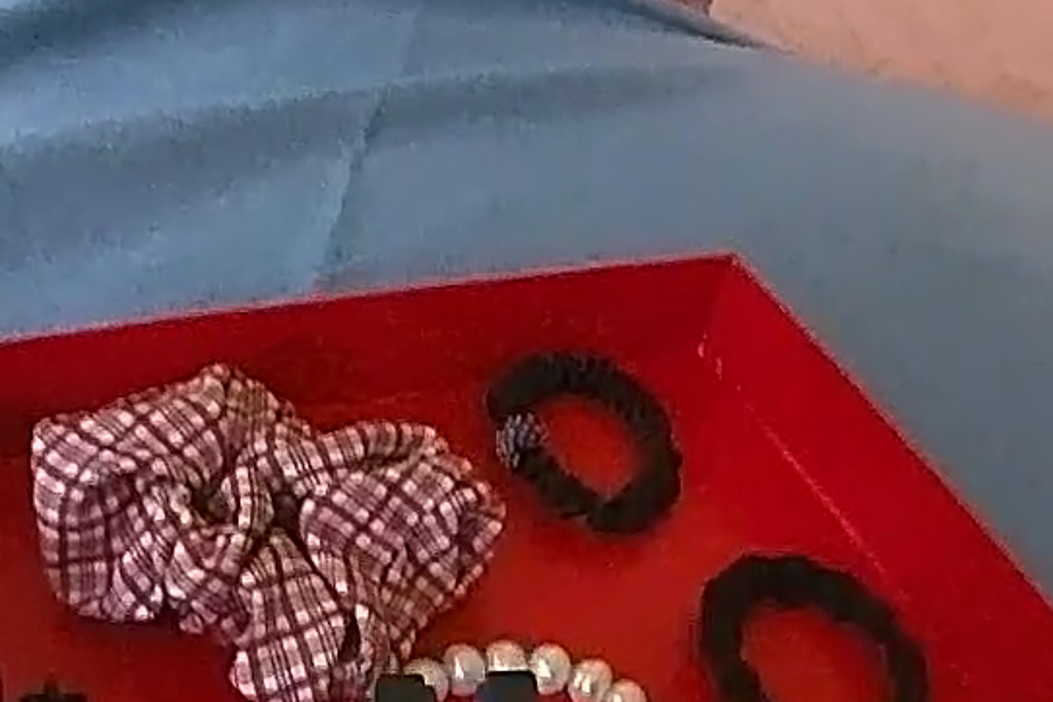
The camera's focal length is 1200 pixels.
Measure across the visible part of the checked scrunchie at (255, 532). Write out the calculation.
True size ≈ 8.7 cm
Edge pixels: (50, 417), (436, 616)
Apparent size = √((436 − 50)² + (616 − 417)²) = 434 px
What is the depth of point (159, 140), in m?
0.36
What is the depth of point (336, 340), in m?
0.28
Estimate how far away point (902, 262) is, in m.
0.41
